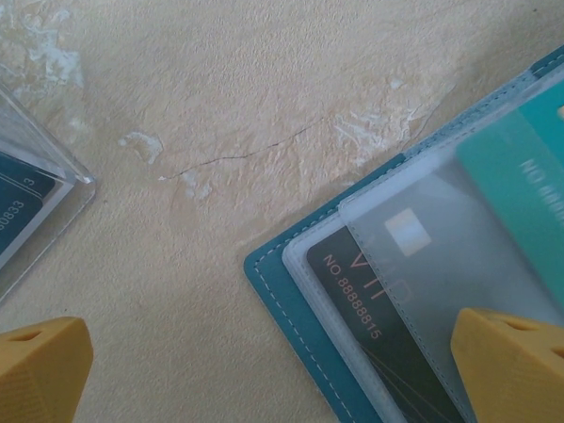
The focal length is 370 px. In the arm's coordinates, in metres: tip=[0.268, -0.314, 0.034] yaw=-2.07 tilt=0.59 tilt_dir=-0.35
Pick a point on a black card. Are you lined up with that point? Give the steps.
Black card: pixel (345, 272)
Where the gripper would land: (272, 317)
Error right in the picture ≈ 0.021 m
Error up in the picture ≈ 0.014 m
Picture right, in the arm's axes = (cos(yaw), sin(yaw)) = (cos(-2.07), sin(-2.07)) = (-0.479, -0.878)
Picture up, in the arm's axes = (-sin(yaw), cos(yaw)) = (0.878, -0.479)
Move = error right · picture right + error up · picture up = 0.021 · (-0.479, -0.878) + 0.014 · (0.878, -0.479) = (0.002, -0.025) m
New position = tip + move = (0.268, -0.314) + (0.002, -0.025) = (0.270, -0.339) m
Distance to move = √(0.002² + (-0.025)²) = 0.025 m
Lined up (within 0.02 m)? 0.025 ≥ 0.02, so no
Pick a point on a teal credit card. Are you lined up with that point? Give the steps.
Teal credit card: pixel (516, 159)
Where the gripper would land: (272, 317)
Error right in the picture ≈ 0.064 m
Error up in the picture ≈ 0.043 m
Picture right, in the arm's axes = (cos(yaw), sin(yaw)) = (cos(-2.07), sin(-2.07)) = (-0.479, -0.878)
Picture up, in the arm's axes = (-sin(yaw), cos(yaw)) = (0.878, -0.479)
Move = error right · picture right + error up · picture up = 0.064 · (-0.479, -0.878) + 0.043 · (0.878, -0.479) = (0.007, -0.077) m
New position = tip + move = (0.268, -0.314) + (0.007, -0.077) = (0.275, -0.391) m
Distance to move = √(0.007² + (-0.077)²) = 0.077 m
Lined up (within 0.02 m)? 0.077 ≥ 0.02, so no
